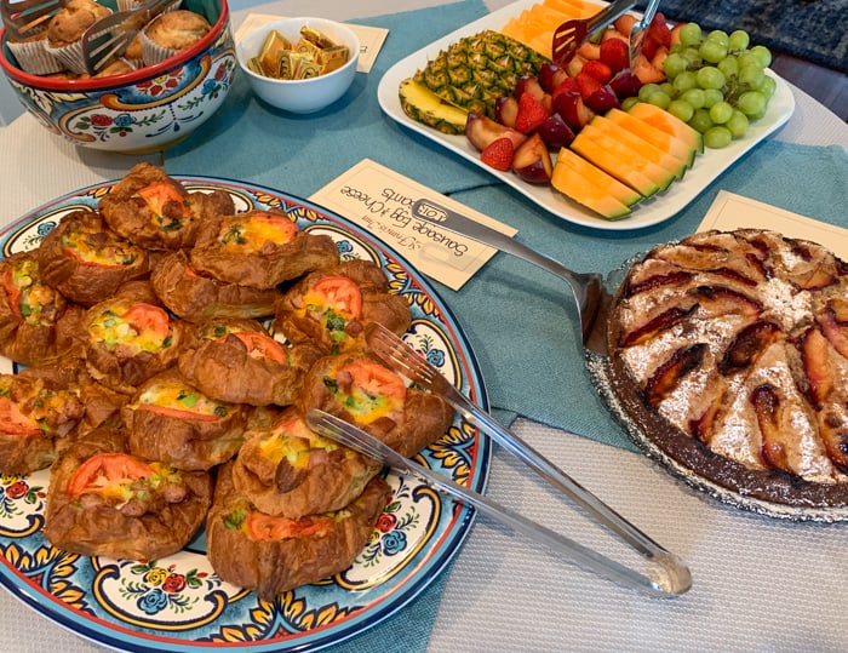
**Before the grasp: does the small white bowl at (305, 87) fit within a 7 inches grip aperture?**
yes

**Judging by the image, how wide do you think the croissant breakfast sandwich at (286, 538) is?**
Maybe 3.9 inches.

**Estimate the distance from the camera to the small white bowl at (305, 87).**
Around 32.3 inches.

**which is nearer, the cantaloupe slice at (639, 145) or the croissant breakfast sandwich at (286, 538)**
The closer one is the croissant breakfast sandwich.

